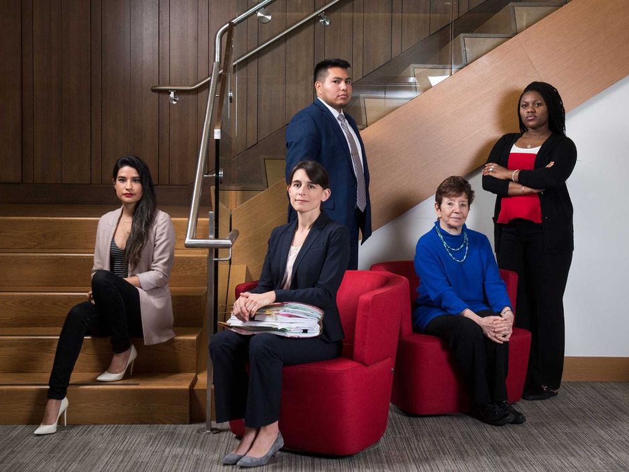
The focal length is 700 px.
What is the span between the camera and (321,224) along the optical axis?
2961 millimetres

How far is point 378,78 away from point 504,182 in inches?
36.7

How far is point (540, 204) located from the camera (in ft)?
11.9

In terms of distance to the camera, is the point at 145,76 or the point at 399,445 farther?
the point at 145,76

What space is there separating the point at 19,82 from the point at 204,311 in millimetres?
3346

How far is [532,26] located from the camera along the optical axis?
3.95 m

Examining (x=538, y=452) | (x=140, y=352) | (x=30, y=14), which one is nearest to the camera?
(x=538, y=452)

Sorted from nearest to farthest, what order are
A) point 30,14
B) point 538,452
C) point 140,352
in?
point 538,452
point 140,352
point 30,14

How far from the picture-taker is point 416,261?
3.50 m

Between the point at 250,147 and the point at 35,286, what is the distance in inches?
57.7

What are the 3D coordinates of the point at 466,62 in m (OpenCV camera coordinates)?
(0.87, -0.99, 3.99)

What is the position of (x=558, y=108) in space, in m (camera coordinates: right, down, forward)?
(1.28, -0.67, 3.66)

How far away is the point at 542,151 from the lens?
3621 millimetres

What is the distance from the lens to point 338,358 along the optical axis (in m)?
2.91

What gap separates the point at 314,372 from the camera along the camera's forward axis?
2.76 meters

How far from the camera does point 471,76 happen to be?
156 inches

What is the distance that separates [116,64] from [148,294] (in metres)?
3.31

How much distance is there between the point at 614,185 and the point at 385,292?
186cm

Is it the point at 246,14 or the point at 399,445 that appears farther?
the point at 246,14

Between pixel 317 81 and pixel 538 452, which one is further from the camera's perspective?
pixel 317 81

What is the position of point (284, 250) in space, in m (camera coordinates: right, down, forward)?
(-0.13, 0.06, 2.98)

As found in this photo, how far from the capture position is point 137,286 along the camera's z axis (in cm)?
340

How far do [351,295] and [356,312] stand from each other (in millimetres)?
105
